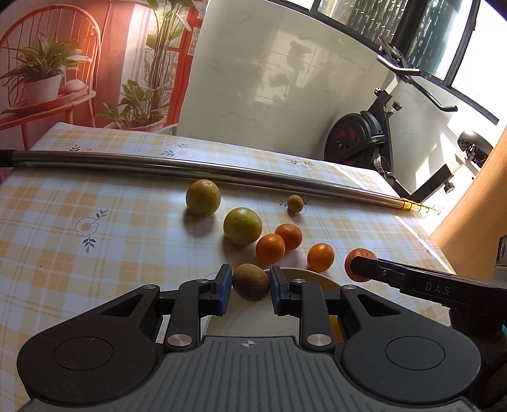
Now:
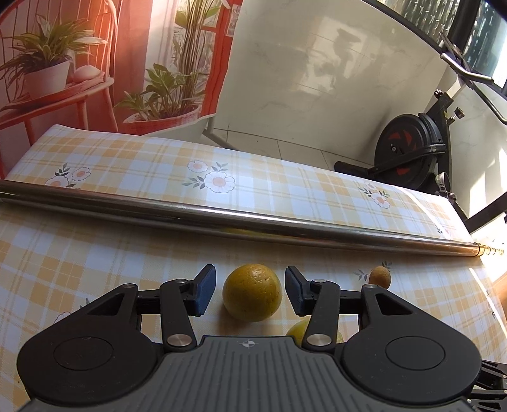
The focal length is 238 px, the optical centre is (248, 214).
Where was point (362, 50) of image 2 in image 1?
[312, 60]
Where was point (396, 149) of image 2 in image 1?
[342, 145]
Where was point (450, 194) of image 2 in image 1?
[387, 173]
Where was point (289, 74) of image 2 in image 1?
[242, 86]
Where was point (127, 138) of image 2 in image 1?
[117, 131]
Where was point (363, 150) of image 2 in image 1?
[314, 149]
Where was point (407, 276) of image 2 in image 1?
[323, 209]
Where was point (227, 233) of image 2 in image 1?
[188, 174]
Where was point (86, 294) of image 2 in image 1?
[100, 207]
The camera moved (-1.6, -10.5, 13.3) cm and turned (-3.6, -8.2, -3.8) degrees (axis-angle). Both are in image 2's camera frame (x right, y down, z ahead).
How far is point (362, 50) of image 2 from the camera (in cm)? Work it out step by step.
Same point in image 1: (312, 60)
Lens distortion: too large to triangulate
Depth by eye ~ 92.8 cm
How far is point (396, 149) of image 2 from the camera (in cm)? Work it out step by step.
Same point in image 1: (342, 145)
Lens distortion: too large to triangulate
Depth by eye ~ 105.8 cm
